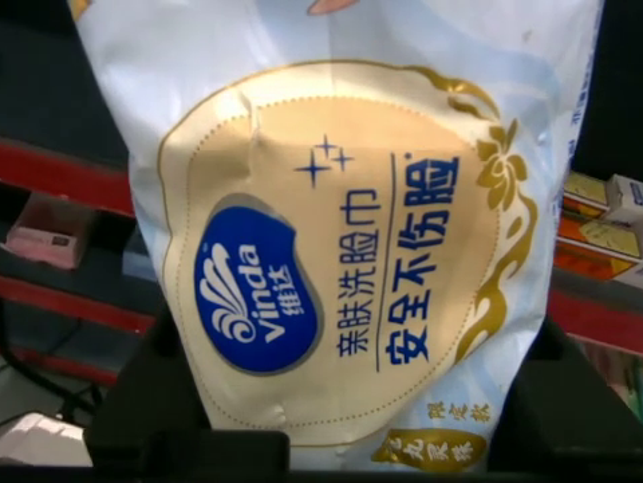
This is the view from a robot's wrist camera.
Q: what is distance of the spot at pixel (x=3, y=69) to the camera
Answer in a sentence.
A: The image puts the spot at pixel (x=3, y=69) at a depth of 41.3 centimeters.
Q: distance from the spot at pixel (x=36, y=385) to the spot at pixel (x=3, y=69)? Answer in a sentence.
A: A string stretched from the spot at pixel (x=36, y=385) to the spot at pixel (x=3, y=69) would measure 93.1 centimeters.
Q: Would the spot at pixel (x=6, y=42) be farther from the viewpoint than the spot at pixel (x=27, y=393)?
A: no
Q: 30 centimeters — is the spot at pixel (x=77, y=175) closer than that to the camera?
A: no
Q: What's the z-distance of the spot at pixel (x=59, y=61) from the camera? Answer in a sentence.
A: From the lens, the spot at pixel (x=59, y=61) is about 43.2 centimeters away.
